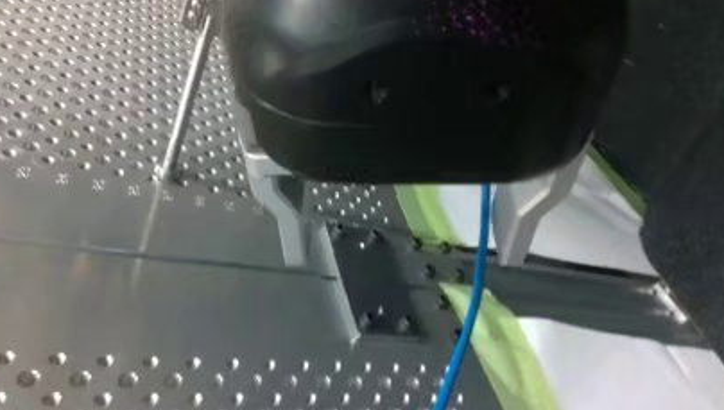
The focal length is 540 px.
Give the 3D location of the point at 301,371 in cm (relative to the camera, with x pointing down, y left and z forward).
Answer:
(9.2, 3.3, 29.6)

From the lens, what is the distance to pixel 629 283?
1.856ft

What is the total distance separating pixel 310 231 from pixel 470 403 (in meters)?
0.157

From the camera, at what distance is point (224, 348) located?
28.6 cm

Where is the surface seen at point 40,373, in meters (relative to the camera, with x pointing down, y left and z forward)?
(0.073, 0.140, 0.235)

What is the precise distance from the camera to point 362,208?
44.2 cm

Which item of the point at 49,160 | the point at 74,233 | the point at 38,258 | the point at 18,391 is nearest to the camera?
the point at 18,391

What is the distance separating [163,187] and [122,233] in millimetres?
53

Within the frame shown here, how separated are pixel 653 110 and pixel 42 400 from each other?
33.03 inches

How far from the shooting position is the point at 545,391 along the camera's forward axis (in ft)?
1.210

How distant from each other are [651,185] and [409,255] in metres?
0.518

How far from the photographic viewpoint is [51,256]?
282 millimetres

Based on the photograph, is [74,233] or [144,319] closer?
[144,319]

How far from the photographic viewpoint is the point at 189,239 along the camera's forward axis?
333 mm

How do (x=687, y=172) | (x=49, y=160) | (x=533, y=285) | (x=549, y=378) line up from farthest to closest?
(x=687, y=172), (x=533, y=285), (x=549, y=378), (x=49, y=160)

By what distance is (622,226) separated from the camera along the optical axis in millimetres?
676

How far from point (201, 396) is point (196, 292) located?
64 mm

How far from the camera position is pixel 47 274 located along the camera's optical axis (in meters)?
0.273

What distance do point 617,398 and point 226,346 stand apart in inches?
11.53

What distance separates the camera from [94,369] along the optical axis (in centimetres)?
24.7

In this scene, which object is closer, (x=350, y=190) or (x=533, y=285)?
(x=350, y=190)

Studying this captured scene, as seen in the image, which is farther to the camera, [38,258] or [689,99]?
[689,99]

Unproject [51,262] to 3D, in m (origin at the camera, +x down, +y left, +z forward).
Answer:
(0.029, 0.159, 0.279)
